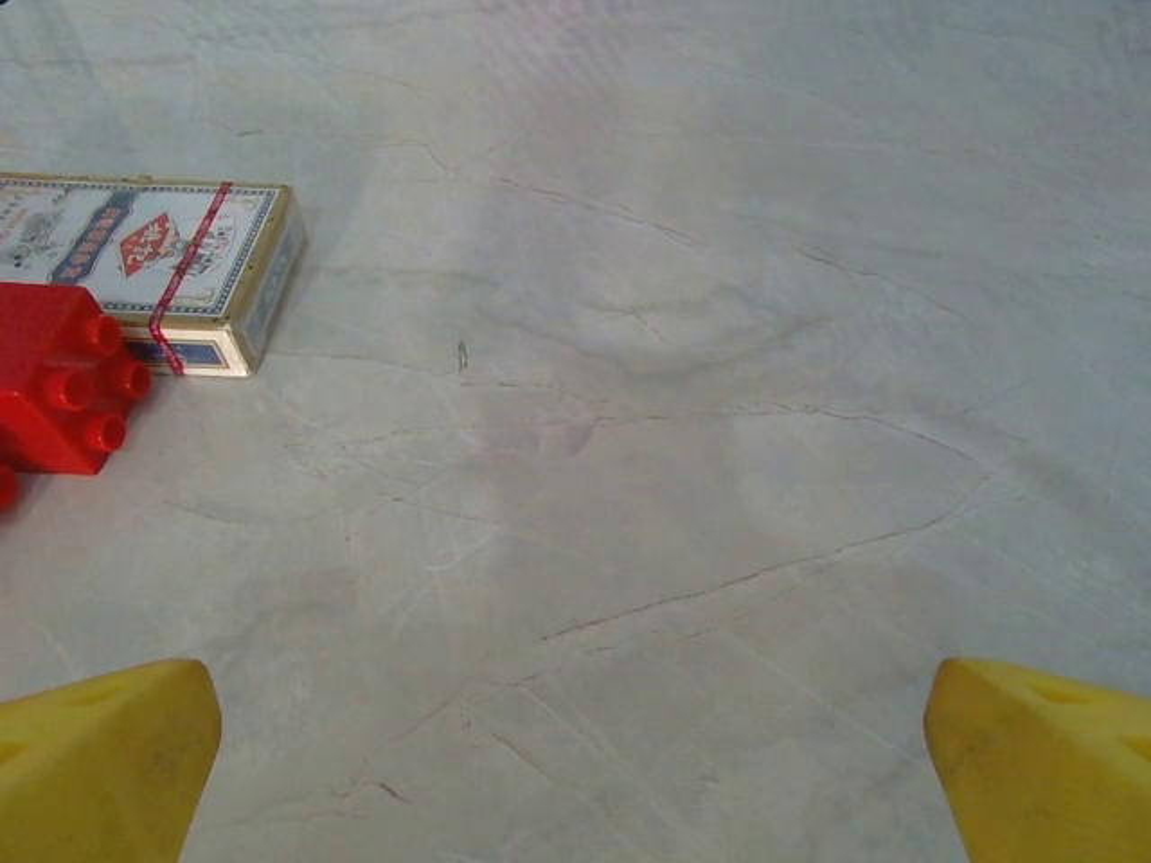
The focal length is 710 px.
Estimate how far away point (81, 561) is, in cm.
15.3
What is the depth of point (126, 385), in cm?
16.9
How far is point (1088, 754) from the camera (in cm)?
6.6
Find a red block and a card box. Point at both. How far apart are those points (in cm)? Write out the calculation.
Red block: at (62, 387), depth ≈ 14.8 cm
Card box: at (153, 268), depth ≈ 18.1 cm
Difference in the image plane ≈ 3.3 cm
Depth difference = 18.1 - 14.8 = 3.3 cm
Straight-line distance = sqrt(difference in the image plane^2 + depth difference^2) = sqrt(3.3^2 + 3.3^2) = 4.7 cm
